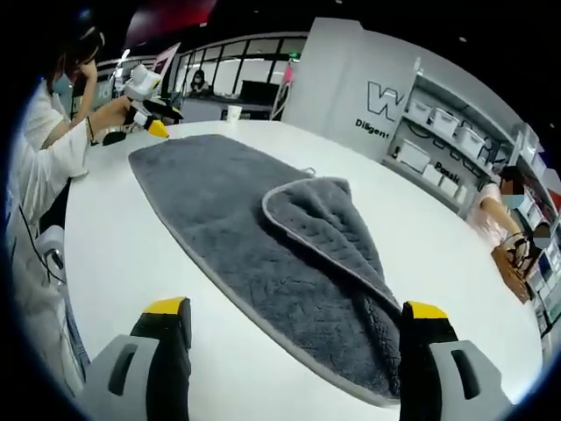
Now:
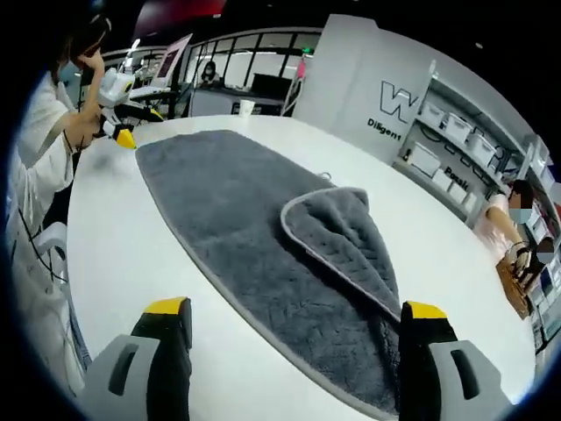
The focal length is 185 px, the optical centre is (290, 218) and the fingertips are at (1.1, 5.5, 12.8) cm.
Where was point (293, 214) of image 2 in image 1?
[274, 202]
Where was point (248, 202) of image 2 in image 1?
[233, 194]
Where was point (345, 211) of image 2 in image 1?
[326, 199]
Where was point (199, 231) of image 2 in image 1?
[186, 219]
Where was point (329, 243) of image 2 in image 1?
[309, 226]
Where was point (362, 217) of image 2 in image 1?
[343, 204]
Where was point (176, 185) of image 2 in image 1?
[167, 182]
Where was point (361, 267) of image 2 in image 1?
[341, 247]
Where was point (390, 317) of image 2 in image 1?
[374, 293]
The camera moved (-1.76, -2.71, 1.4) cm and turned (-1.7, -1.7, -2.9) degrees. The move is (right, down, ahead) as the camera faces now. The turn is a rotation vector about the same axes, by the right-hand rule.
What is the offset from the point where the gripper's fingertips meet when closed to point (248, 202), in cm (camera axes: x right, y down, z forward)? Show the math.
Same point in image 1: (233, 194)
Lens distortion: small
Without the rotation = (233, 194) rotated by (1.7, 1.7, 2.9) degrees = (240, 186)
Parallax in y = 186 - 202 = -16 px
Pixels from centre = 186 - 218 = -32 px
Depth = (focal length * move down - pixels from centre * move ahead) / parallax = (185 * (-2.71) - (-32) * 1.4) / (-16) = (-501.35 - (-44.8)) / (-16) = -456.55 / (-16) = 28.5 cm
Right of the camera ≈ -6.7 cm
Down from the camera ≈ -2.5 cm
From the fingertips = (right, down, depth) - fingertips = (-6.7, -2.5, 28.5) - (1.1, 5.5, 12.8) = (-7.8, -8.0, 15.7) cm
Is that point where the fingertips would close? no
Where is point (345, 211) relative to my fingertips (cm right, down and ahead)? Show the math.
Same point in image 1: (326, 199)
Lens distortion: small
Without the rotation = (326, 199) rotated by (1.7, 1.7, 2.9) degrees = (333, 195)
Parallax in y = 195 - 211 = -16 px
Pixels from centre = 195 - 218 = -23 px
Depth = (focal length * move down - pixels from centre * move ahead) / parallax = (185 * (-2.71) - (-23) * 1.4) / (-16) = (-501.35 - (-32.2)) / (-16) = -469.15 / (-16) = 29.3 cm
Right of the camera ≈ 8.9 cm
Down from the camera ≈ -1.0 cm
From the fingertips = (right, down, depth) - fingertips = (8.9, -1.0, 29.3) - (1.1, 5.5, 12.8) = (7.8, -6.5, 16.5) cm
Is that point where the fingertips would close? no
